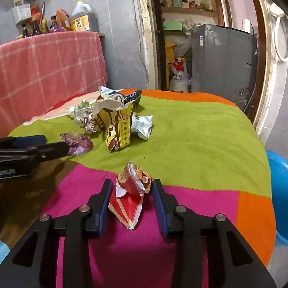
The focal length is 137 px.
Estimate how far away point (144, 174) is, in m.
0.104
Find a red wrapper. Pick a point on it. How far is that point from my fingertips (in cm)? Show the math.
Where the fingertips would meet: at (131, 185), depth ≈ 12.9 cm
Red wrapper: at (128, 199), depth ≈ 10.3 cm
Forward = object depth − fingertip depth = 10.3 − 12.9 = -2.6 cm
Right of the fingertips ≈ -0.3 cm
Down from the fingertips ≈ 0.5 cm
Distance = √(forward² + right² + down²) = √((-2.6)² + (-0.3)² + 0.5²) = 2.7 cm
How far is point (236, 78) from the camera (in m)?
0.710
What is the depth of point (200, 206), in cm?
9.2
